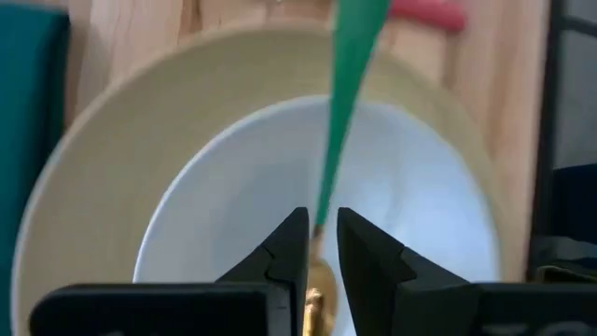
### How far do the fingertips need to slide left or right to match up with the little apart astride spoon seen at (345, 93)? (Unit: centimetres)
0.5 cm right

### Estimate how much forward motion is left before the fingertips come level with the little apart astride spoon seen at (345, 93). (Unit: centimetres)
0.8 cm

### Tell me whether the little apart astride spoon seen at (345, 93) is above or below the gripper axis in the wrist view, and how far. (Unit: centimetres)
4.5 cm up

